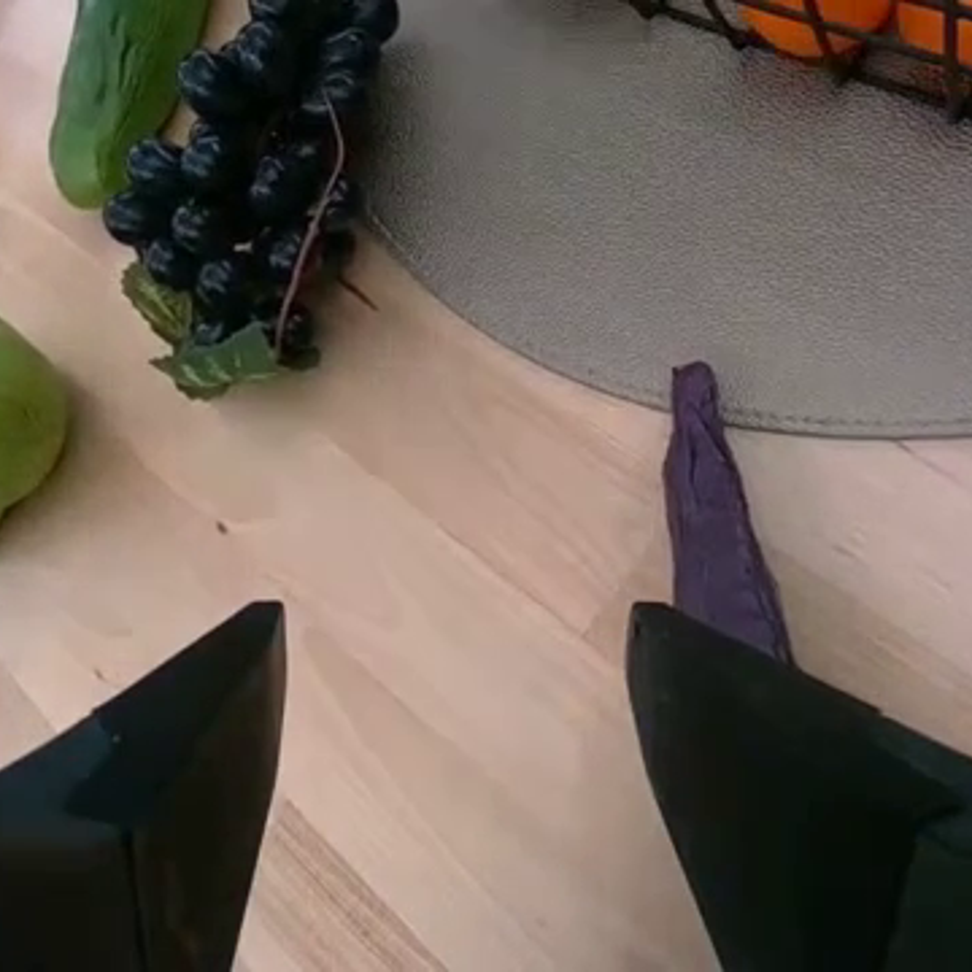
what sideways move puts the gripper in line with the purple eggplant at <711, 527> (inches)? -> 2.5 inches to the right
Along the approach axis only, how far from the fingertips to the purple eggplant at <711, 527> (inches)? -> 3.6 inches
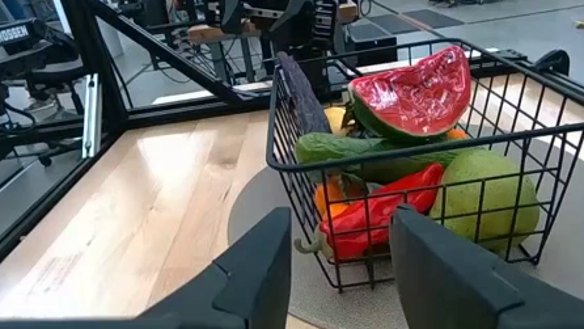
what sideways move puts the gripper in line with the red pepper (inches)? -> 1.8 inches to the right
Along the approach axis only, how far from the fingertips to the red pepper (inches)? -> 7.9 inches
